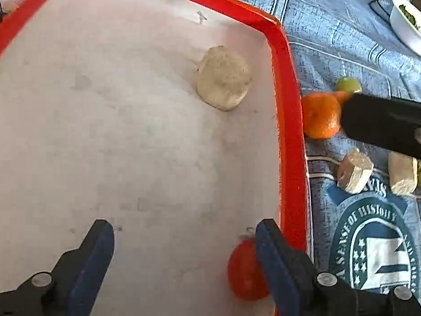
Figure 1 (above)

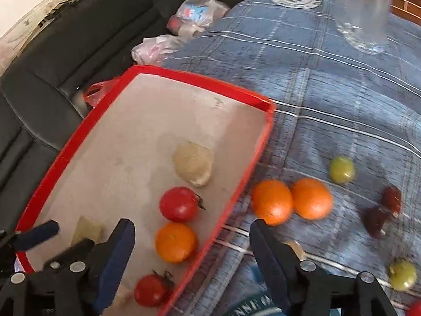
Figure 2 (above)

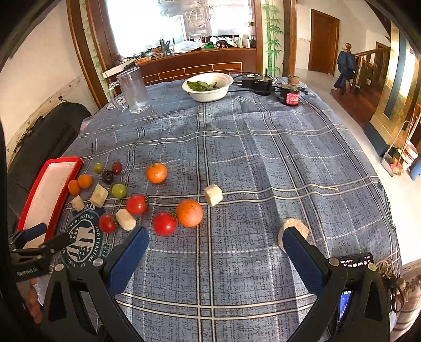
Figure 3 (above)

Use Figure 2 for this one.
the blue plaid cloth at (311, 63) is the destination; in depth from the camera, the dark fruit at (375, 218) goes farther
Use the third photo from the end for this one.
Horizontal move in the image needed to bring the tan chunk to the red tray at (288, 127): right.
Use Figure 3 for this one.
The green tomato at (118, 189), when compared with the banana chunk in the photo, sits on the left.
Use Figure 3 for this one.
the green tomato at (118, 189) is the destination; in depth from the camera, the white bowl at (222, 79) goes closer
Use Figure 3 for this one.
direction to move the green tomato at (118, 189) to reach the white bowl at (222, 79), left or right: right
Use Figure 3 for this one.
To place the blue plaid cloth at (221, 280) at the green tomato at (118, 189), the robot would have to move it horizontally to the left in the image.
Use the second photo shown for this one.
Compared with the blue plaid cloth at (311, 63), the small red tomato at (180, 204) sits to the left in the photo.
